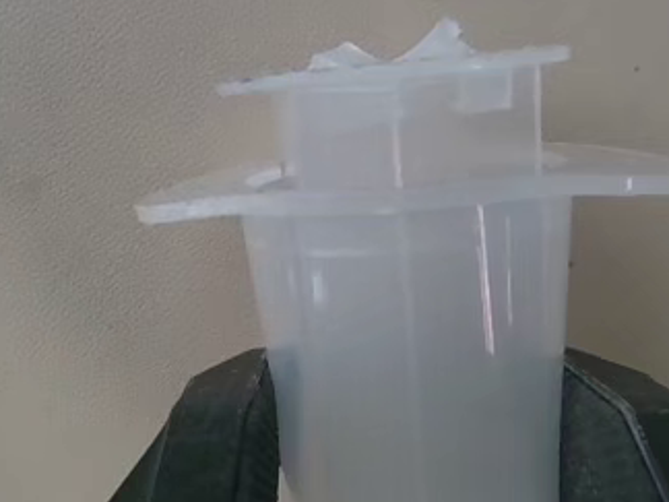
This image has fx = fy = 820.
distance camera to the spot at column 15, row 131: 109 millimeters
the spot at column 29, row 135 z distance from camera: 109 millimeters
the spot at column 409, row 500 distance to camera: 87 millimeters
